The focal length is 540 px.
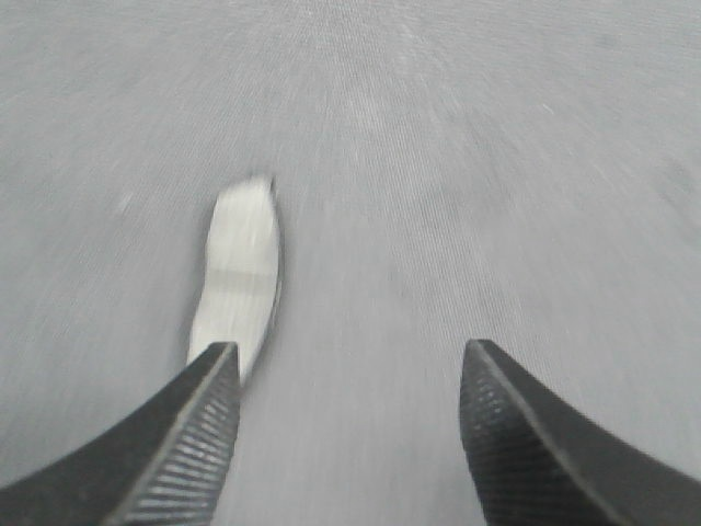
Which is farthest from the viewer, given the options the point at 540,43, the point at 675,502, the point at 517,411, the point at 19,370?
the point at 540,43

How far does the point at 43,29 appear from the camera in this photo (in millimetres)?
262

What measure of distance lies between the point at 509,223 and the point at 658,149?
88 millimetres

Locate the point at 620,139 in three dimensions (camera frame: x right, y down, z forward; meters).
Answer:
(0.137, -0.054, 0.279)

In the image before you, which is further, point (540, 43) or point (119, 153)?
point (540, 43)

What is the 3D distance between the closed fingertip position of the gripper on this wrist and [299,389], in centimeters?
14.0

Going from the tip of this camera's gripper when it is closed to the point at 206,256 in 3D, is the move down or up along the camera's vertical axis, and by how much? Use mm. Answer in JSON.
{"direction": "up", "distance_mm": 25}

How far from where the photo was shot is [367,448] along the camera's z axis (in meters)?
0.252

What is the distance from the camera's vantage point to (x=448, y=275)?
26.5 centimetres

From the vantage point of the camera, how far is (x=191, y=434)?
8.6 centimetres

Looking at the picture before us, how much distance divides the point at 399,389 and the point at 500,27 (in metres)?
0.190

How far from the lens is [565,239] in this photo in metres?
0.271

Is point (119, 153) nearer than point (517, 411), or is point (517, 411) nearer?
point (517, 411)

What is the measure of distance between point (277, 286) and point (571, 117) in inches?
6.73

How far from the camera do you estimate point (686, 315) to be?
271mm

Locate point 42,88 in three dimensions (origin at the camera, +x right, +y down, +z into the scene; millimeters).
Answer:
(-147, -75, 259)

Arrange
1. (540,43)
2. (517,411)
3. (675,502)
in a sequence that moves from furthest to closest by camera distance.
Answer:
(540,43) > (517,411) > (675,502)

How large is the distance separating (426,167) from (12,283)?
7.91 inches

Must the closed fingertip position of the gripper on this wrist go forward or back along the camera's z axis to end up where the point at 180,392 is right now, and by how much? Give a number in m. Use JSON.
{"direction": "back", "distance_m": 0.029}

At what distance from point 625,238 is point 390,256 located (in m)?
0.119

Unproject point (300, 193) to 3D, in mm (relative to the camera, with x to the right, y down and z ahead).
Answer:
(-25, -26, 263)

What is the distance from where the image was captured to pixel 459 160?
0.272 metres

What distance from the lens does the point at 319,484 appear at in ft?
0.817

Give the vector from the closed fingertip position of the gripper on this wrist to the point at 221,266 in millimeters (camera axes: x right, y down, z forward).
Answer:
(-59, -21, 125)

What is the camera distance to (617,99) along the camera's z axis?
28.1cm

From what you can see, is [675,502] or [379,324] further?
[379,324]

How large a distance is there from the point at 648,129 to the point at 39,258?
304mm
